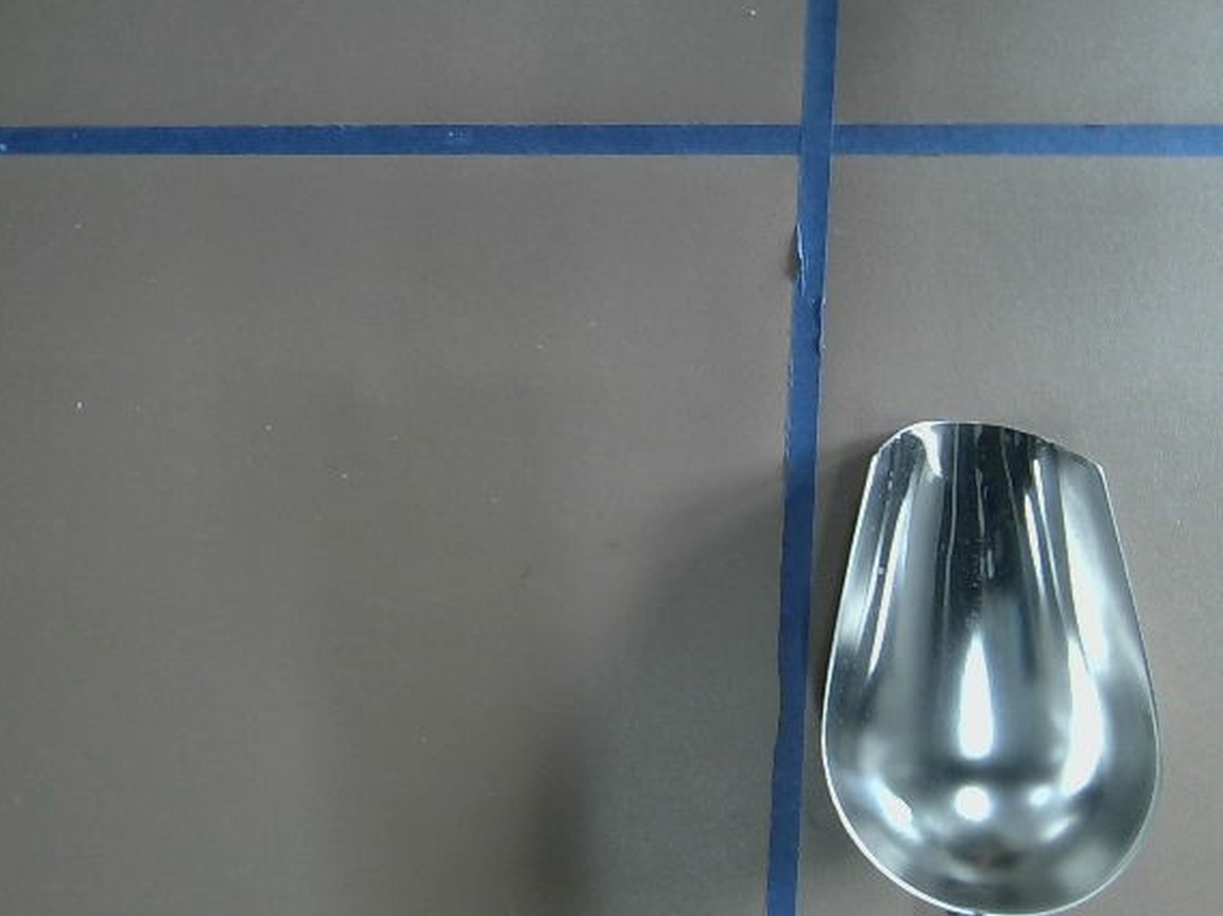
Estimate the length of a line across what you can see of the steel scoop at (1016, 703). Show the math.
Physical size ≈ 9.9 cm
Opposite edges: (824, 703), (1153, 703)
Apparent size = 1153 − 824 = 329 px
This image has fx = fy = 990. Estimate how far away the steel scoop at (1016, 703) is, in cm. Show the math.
Distance from the camera = focal length × physical size / apparent size = 990 × 9.9 / 329 = 29.8 cm
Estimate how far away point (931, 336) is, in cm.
32.7
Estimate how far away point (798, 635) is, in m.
0.336
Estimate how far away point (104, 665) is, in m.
0.362
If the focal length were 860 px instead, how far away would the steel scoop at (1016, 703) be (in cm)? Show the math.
Distance from the camera = focal length × physical size / apparent size = 860 × 9.9 / 329 = 25.9 cm
